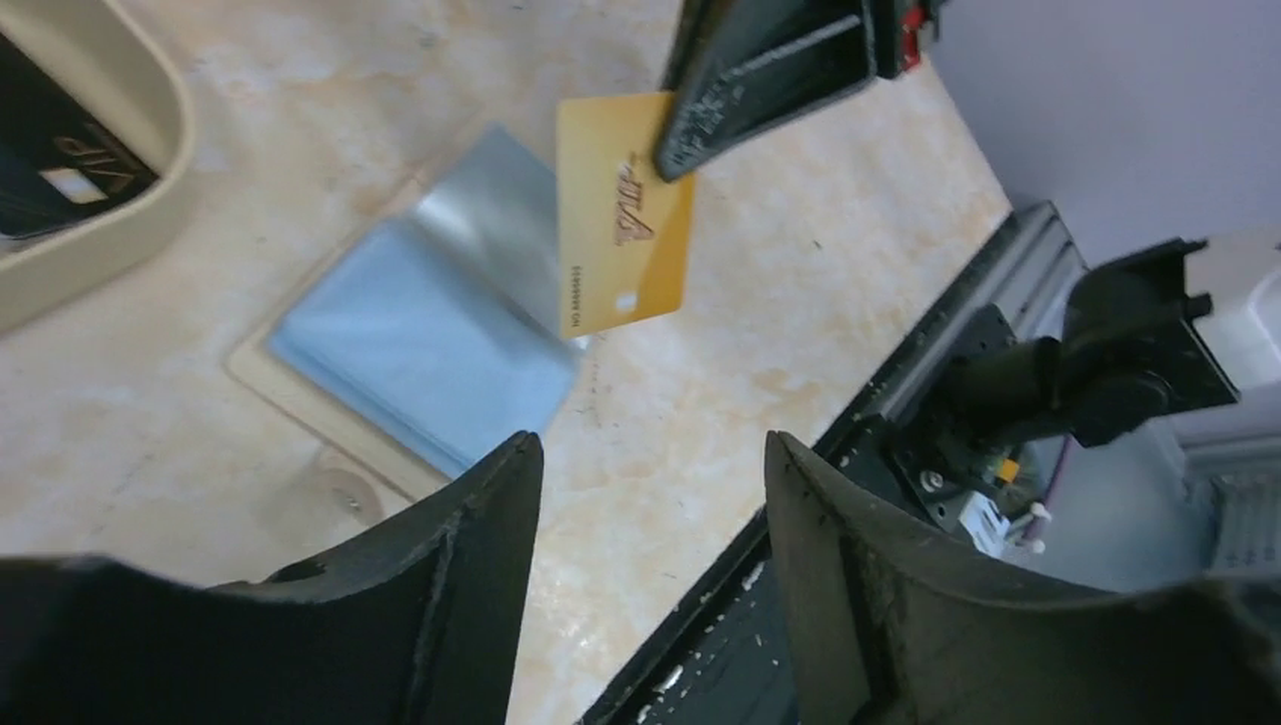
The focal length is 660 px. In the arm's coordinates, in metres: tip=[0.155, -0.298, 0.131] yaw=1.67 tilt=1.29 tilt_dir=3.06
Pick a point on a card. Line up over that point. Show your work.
Card: at (624, 210)
Going straight down, the gripper lands at: (477, 511)
Offset right in the picture ~ 0.015 m
Offset up in the picture ~ 0.093 m
Picture right, in the arm's axes = (cos(yaw), sin(yaw)) = (cos(1.67), sin(1.67)) = (-0.099, 0.995)
Picture up, in the arm's axes = (-sin(yaw), cos(yaw)) = (-0.995, -0.099)
Move = offset right * picture right + offset up * picture up = 0.015 * (-0.099, 0.995) + 0.093 * (-0.995, -0.099) = (-0.094, 0.006) m
Target = tip + move = (0.155, -0.298) + (-0.094, 0.006) = (0.061, -0.292) m
Distance to move = sqrt((-0.094)**2 + 0.006**2) = 0.094 m
Lined up before the move (within 0.02 m)? 0.094 >= 0.02, so no
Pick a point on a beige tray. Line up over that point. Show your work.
Beige tray: at (77, 37)
Going straight down, the gripper lands at: (477, 511)
Offset right in the picture ~ -0.146 m
Offset up in the picture ~ 0.126 m
Picture right, in the arm's axes = (cos(yaw), sin(yaw)) = (cos(1.67), sin(1.67)) = (-0.099, 0.995)
Picture up, in the arm's axes = (-sin(yaw), cos(yaw)) = (-0.995, -0.099)
Move = offset right * picture right + offset up * picture up = -0.146 * (-0.099, 0.995) + 0.126 * (-0.995, -0.099) = (-0.111, -0.158) m
Target = tip + move = (0.155, -0.298) + (-0.111, -0.158) = (0.044, -0.456) m
Distance to move = sqrt((-0.111)**2 + (-0.158)**2) = 0.193 m
Lined up before the move (within 0.02 m)? 0.193 >= 0.02, so no
